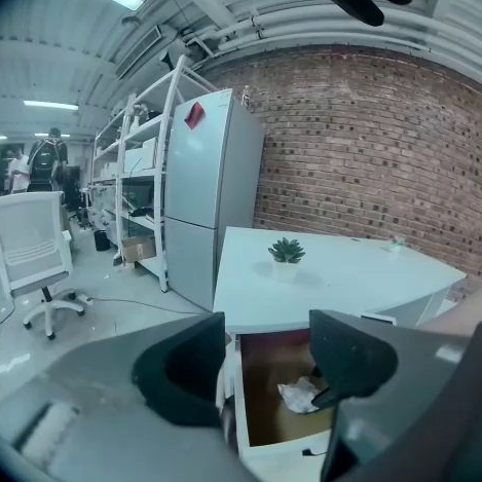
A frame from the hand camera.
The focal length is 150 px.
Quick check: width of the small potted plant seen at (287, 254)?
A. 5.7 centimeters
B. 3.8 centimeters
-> A
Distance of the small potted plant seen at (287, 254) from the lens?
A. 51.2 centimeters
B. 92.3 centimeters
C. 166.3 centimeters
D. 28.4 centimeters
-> D
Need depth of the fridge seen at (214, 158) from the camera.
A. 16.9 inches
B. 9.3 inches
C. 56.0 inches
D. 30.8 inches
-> D
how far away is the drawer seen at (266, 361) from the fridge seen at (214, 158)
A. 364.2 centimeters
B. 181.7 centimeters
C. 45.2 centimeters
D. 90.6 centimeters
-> D
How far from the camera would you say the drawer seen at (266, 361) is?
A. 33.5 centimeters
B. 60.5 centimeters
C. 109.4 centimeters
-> A
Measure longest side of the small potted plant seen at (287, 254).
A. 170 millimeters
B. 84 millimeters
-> B
